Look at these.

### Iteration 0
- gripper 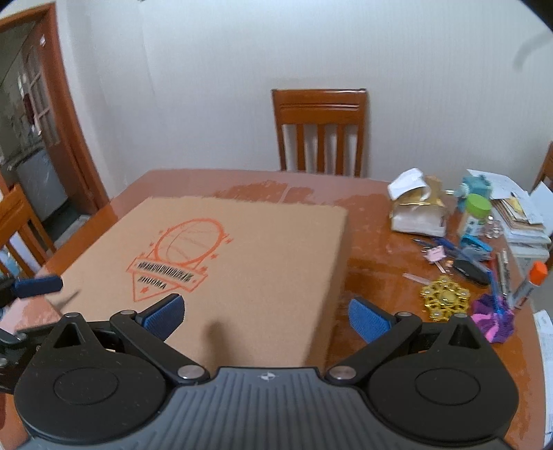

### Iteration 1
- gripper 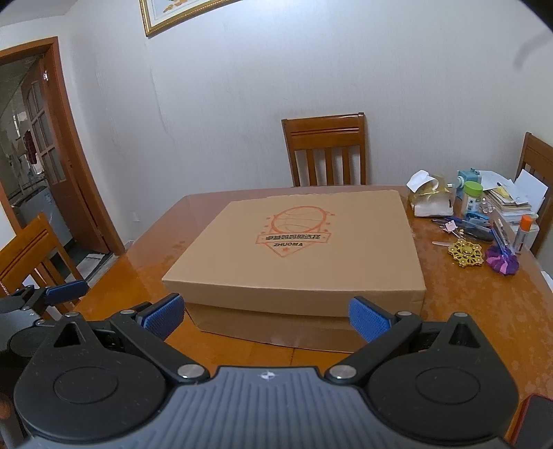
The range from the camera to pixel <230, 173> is 1431 mm.
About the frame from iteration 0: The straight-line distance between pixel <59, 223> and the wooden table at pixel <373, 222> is 3045 mm.
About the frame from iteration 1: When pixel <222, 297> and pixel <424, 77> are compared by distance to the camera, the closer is pixel <222, 297>.
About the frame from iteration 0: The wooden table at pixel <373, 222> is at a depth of 428 mm.
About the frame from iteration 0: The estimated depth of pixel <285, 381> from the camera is 52 mm.
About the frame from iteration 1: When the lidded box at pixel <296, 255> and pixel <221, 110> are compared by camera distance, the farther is pixel <221, 110>.
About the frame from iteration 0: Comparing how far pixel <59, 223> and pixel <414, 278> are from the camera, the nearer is pixel <414, 278>.
